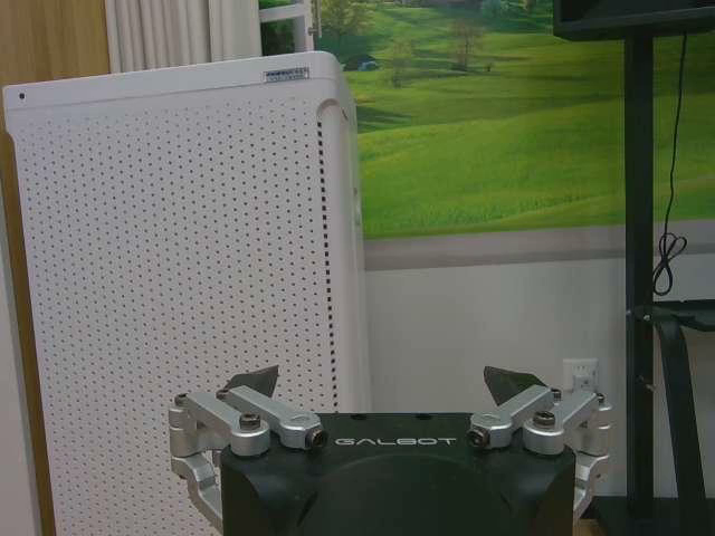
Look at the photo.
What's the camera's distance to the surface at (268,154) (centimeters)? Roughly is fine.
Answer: 67 cm
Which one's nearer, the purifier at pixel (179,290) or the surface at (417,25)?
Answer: the purifier at pixel (179,290)
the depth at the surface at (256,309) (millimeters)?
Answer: 690 mm
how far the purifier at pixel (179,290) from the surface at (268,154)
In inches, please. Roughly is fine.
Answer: 10 in
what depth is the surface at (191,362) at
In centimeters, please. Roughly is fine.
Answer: 71 cm
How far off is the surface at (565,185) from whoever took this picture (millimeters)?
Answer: 1102 mm
